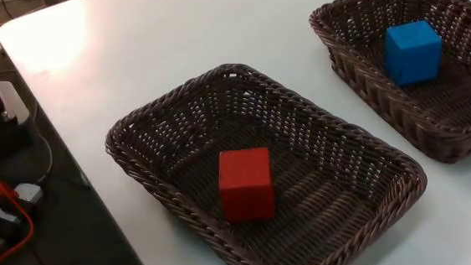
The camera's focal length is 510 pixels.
- For the blue cube at (412, 52) to come late in a sideways sweep across the picture, which side should the sweep start on, right or left?
= left
- If the screen darkens row by row starting at the top, which of the blue cube at (412, 52) or the red cube at (247, 184) goes dark first?
= the blue cube
- To wedge a folded napkin into the gap between the blue cube at (412, 52) and the red cube at (247, 184), which side of the blue cube at (412, 52) should it go against, from the camera's view: left or right?
= left
